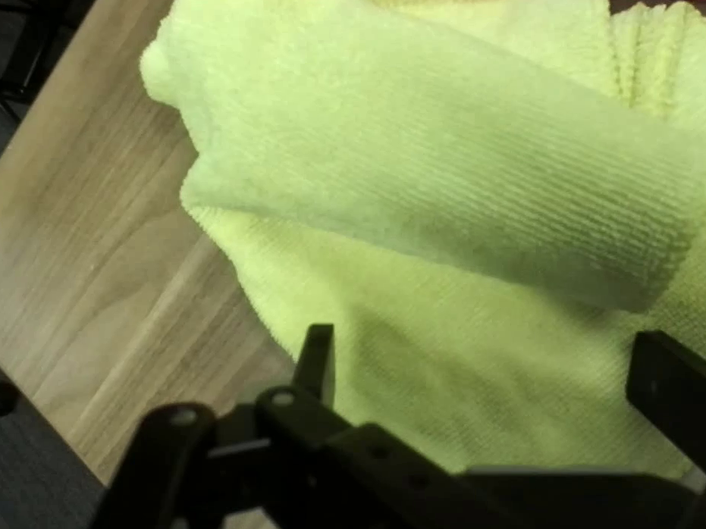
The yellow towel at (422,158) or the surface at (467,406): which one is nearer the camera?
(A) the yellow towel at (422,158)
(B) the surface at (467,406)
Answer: (A)
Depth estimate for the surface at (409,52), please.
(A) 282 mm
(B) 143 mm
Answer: (B)
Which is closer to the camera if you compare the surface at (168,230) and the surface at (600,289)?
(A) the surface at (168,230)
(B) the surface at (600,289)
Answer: (B)
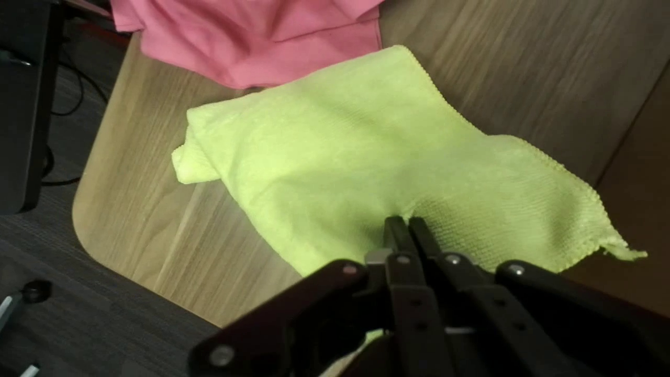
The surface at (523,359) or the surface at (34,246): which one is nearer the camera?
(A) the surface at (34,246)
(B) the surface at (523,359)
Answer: (B)
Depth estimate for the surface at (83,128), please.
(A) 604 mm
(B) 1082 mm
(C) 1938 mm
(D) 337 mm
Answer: (B)
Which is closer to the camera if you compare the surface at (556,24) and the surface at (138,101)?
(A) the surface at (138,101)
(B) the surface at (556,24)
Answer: (B)
